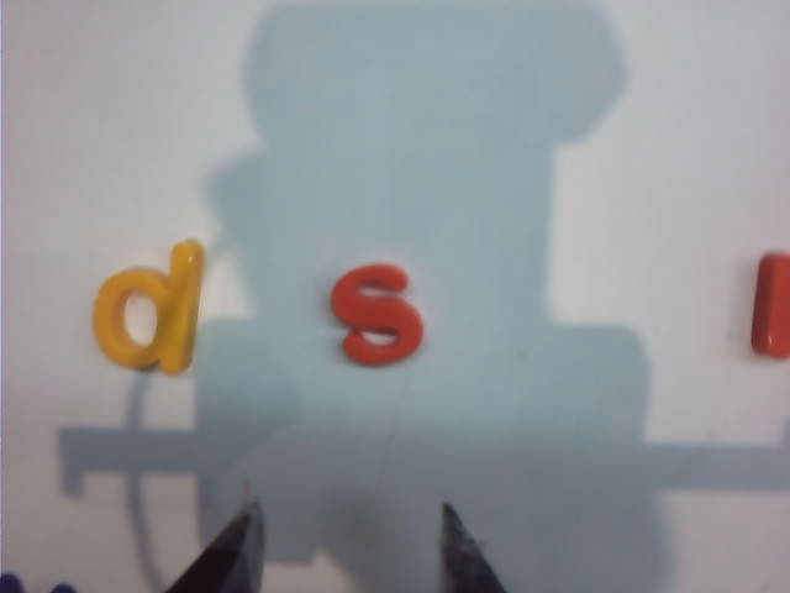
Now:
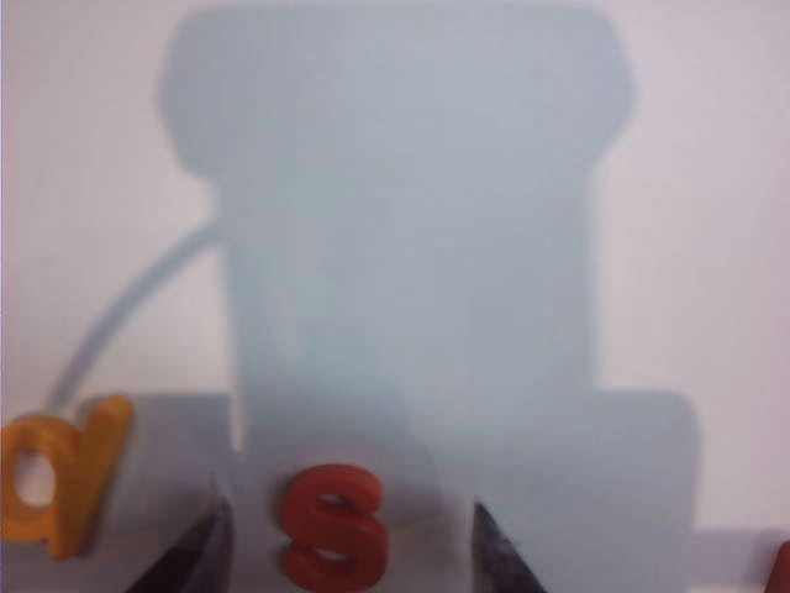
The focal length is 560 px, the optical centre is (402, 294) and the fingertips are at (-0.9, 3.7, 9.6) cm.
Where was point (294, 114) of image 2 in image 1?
out of view
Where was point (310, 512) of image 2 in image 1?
[356, 298]
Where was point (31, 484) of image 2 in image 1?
[137, 321]
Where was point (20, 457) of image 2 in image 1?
[125, 301]
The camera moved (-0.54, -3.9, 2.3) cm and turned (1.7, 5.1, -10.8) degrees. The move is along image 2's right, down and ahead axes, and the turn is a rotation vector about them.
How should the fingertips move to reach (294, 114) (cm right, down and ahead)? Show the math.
In image 1: out of view, so can't triangulate
Depth by eye ~ 10.0 cm
Right of the camera = (x - centre x) * depth / focal length = (294 - 402) * 10.0 / 560 = -1.9 cm
Down from the camera = (y - centre y) * depth / focal length = (114 - 294) * 10.0 / 560 = -3.2 cm
Offset = (right, down, depth) - fingertips = (-1.9, -3.2, 10.0) - (-0.9, 3.7, 9.6) = (-1.0, -6.9, 0.4) cm
If I closed now, would that point be between the fingertips? no
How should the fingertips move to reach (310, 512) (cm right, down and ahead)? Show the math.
In image 1: (356, 298)
Lens distortion: small
Without the rotation = (356, 298) rotated by (-1.7, -5.1, 10.8) degrees = (304, 301)
Shift in y = 301 - 512 = -211 px
Pixels from centre = 301 - 294 = 7 px
Depth = (focal length * move down - pixels from centre * move ahead) / shift = (560 * (-3.9) - 7 * 2.3) / (-211) = (-2184 - 16.1) / (-211) = -2200.1 / (-211) = 10.4 cm
Right of the camera = (x - centre x) * depth / focal length = (310 - 402) * 10.4 / 560 = -1.7 cm
Down from the camera = (y - centre y) * depth / focal length = (512 - 294) * 10.4 / 560 = 4.0 cm
Offset = (right, down, depth) - fingertips = (-1.7, 4.0, 10.4) - (-0.9, 3.7, 9.6) = (-0.8, 0.3, 0.8) cm
If I closed now, would that point be between the fingertips? maybe
